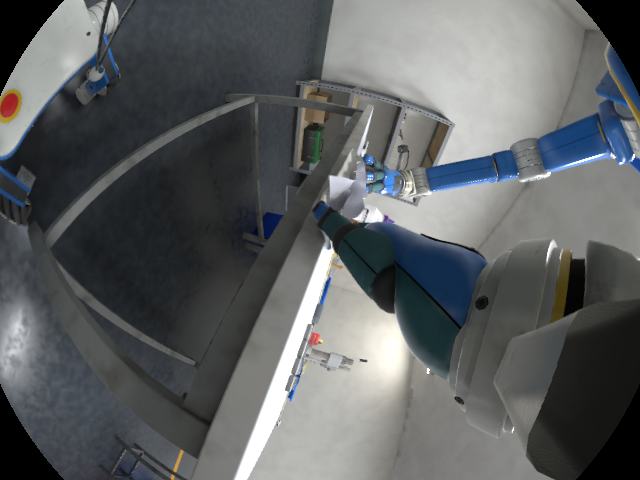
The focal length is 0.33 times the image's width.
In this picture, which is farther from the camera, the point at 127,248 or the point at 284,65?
the point at 284,65

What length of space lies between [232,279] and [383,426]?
3.681 meters

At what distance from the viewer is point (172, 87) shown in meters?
0.532

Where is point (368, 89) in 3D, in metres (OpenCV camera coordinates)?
(0.508, -1.578, 1.787)

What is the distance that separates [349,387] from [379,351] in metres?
0.944

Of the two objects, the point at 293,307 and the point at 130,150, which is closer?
the point at 293,307

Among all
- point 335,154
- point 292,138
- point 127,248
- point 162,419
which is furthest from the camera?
point 292,138

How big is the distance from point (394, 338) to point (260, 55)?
15.578ft

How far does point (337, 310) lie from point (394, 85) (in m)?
3.967

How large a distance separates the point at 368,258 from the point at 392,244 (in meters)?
0.013

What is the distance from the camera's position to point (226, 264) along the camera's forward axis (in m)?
1.526

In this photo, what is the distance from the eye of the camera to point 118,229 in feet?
1.746

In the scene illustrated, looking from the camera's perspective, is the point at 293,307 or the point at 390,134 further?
the point at 390,134

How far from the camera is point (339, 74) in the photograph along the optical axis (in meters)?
1.755

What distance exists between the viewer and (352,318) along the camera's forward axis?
4101mm

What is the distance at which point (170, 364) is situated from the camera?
956 mm

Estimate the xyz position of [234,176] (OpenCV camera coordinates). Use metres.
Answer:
(-0.565, -0.420, 1.278)

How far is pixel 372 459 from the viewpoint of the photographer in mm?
2169

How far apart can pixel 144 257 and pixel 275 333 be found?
36.18 inches

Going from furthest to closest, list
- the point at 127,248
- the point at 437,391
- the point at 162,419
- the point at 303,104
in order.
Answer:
the point at 437,391
the point at 303,104
the point at 127,248
the point at 162,419

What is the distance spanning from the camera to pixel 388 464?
2.074m

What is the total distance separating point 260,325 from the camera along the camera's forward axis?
15.2 cm

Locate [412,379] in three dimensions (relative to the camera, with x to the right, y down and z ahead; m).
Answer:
(1.812, 2.733, 3.239)
